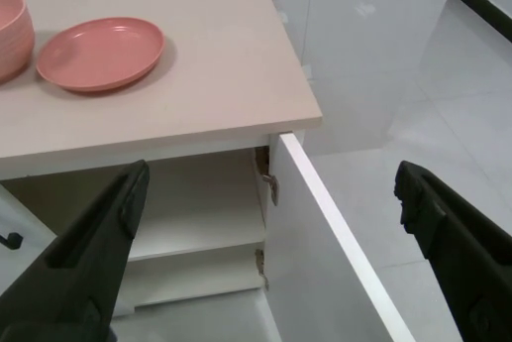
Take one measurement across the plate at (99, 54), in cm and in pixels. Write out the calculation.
Real size ≈ 16.4 cm
Endpoints: (37, 65), (163, 44)
Size in the image = √((163 - 37)² + (65 - 44)²) = 128 px
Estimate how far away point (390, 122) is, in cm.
128.1
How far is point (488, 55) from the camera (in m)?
1.640
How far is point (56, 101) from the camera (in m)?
0.393
